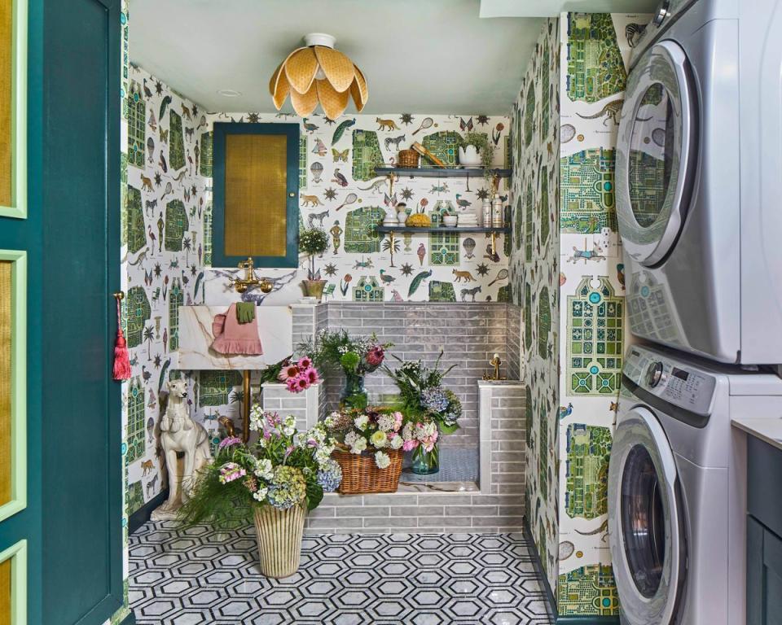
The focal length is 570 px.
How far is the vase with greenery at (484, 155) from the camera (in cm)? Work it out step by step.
Opposite edges: (475, 131), (475, 177)
Actual size ~ 31.2 cm
Apparent size = 177 - 131 = 46 px
Depth = focal length * actual size / apparent size = 570 * 31.2 / 46 = 386.6 cm
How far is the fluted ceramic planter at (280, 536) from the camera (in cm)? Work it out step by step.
Opposite edges: (280, 509), (280, 578)
Actual size ~ 31.4 cm
Apparent size = 578 - 509 = 69 px
Depth = focal length * actual size / apparent size = 570 * 31.4 / 69 = 259.4 cm
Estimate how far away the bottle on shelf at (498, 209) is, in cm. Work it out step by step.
Opposite edges: (497, 194), (497, 227)
Actual size ~ 22.5 cm
Apparent size = 227 - 194 = 33 px
Depth = focal length * actual size / apparent size = 570 * 22.5 / 33 = 388.6 cm
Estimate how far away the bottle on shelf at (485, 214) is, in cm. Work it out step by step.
Opposite edges: (487, 198), (486, 228)
Actual size ~ 20.3 cm
Apparent size = sqrt((487 - 486)**2 + (228 - 198)**2) = 30 px
Depth = focal length * actual size / apparent size = 570 * 20.3 / 30 = 385.7 cm
